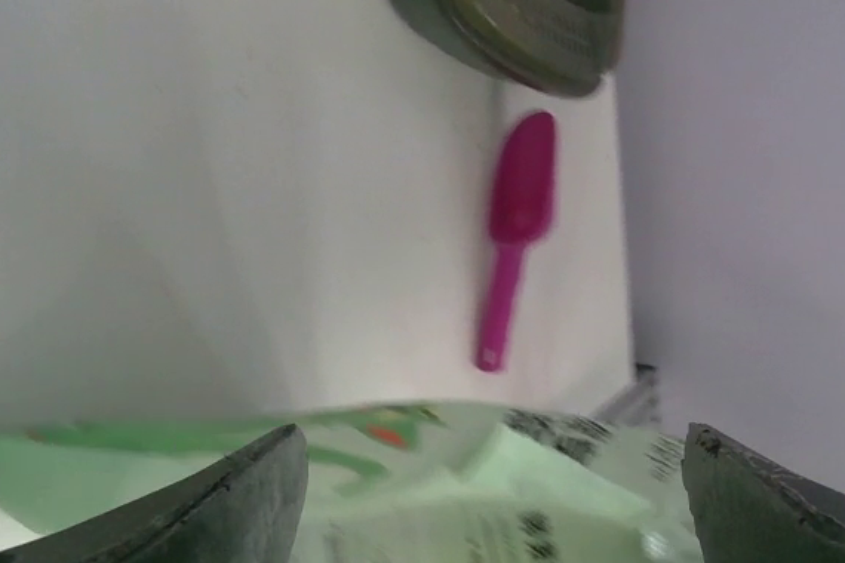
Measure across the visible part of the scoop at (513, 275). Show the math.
Physical span ≈ 22.7 cm
Opposite edges: (501, 370), (534, 111)
Span in pixels = √((534 - 501)² + (370 - 111)²) = 261 px
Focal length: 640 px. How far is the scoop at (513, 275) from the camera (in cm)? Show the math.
Distance = focal length × physical span / span in pixels = 640 × 22.7 / 261 = 55.7 cm
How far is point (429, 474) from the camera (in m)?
0.254
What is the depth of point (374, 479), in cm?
25.4
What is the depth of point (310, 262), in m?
0.422
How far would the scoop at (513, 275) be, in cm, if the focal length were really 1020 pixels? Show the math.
Distance = focal length × physical span / span in pixels = 1020 × 22.7 / 261 = 88.7 cm
